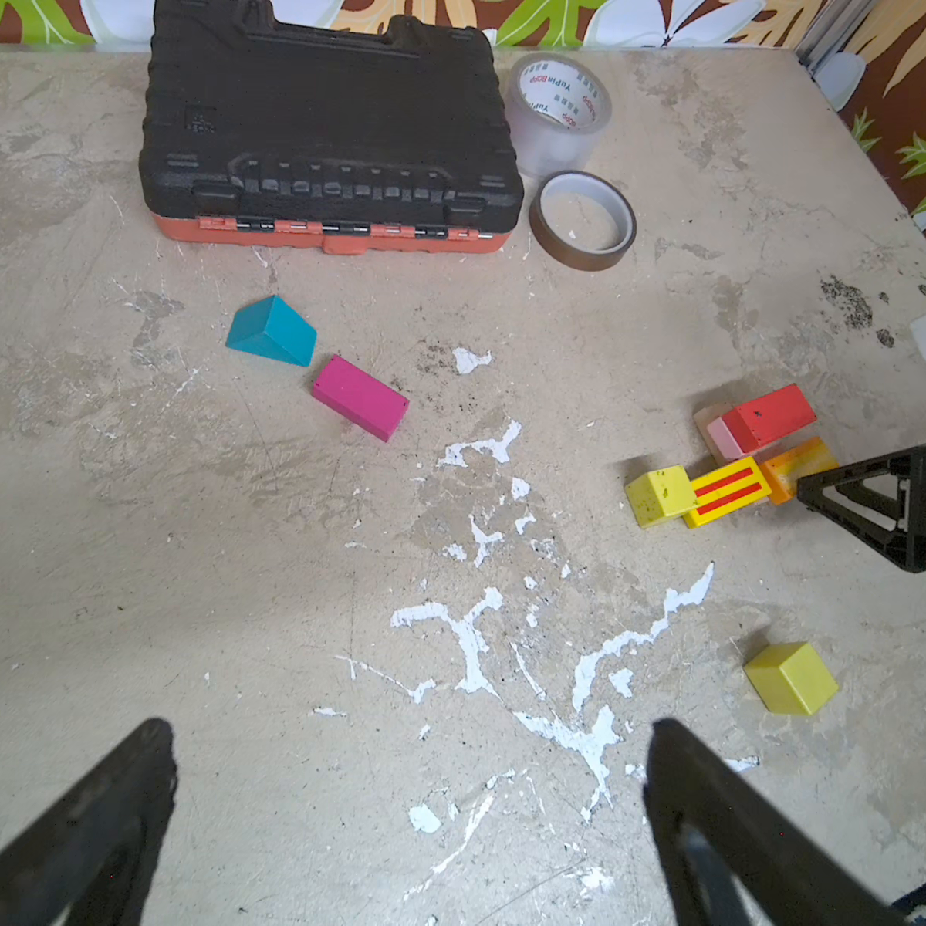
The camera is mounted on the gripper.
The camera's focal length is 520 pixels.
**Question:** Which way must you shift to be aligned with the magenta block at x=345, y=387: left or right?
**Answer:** left

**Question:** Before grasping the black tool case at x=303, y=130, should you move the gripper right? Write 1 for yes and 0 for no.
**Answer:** 0

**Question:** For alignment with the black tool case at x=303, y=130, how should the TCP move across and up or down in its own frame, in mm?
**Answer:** left 70 mm and up 116 mm

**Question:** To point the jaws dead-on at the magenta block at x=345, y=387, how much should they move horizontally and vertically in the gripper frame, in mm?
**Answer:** left 40 mm and down 28 mm

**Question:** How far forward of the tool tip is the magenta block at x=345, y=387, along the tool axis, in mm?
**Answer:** 267 mm

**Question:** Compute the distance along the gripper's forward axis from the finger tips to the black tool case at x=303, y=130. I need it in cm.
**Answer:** 35.8 cm

